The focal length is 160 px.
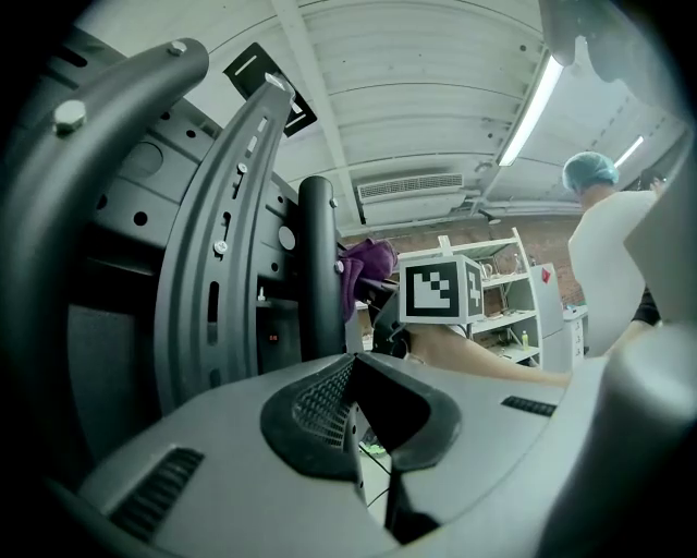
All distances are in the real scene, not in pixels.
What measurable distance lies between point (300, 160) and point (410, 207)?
1.44m

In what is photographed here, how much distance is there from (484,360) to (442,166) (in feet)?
7.43

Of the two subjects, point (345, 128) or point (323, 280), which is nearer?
point (323, 280)

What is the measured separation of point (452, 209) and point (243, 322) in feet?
8.87

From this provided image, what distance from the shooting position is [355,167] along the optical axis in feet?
4.89

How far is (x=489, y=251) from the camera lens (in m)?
1.75

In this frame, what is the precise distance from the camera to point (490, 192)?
1.78 m

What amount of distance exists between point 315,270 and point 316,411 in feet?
0.44

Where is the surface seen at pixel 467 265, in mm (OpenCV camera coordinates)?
(115, -10, 141)

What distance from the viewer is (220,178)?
111 millimetres

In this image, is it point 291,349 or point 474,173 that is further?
point 474,173

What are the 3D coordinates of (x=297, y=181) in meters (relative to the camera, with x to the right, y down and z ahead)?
(-0.612, -1.121, 1.753)

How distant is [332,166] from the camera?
161.5 centimetres

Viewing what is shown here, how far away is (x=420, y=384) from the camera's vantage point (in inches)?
2.58

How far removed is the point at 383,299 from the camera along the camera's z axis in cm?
20.4

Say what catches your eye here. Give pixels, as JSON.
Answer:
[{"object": "person", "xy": [610, 263]}]

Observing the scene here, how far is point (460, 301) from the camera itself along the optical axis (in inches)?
5.17
